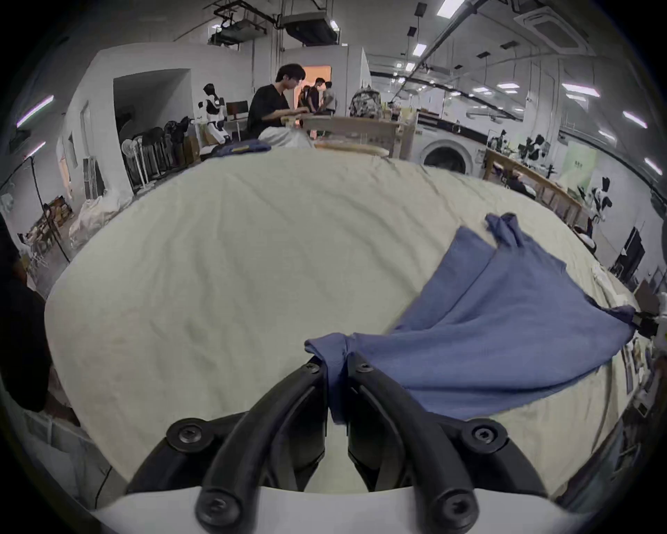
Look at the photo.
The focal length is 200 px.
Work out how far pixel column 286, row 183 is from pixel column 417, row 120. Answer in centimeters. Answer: 122.6 centimeters
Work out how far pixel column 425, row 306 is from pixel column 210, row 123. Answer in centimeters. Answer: 398.2 centimeters
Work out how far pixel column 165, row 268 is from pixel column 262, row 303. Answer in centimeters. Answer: 17.9 centimeters
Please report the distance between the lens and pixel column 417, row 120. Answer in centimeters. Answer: 104.6 centimeters
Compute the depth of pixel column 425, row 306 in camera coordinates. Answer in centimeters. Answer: 21.6 centimeters
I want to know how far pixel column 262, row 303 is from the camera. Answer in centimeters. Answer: 20.9 centimeters
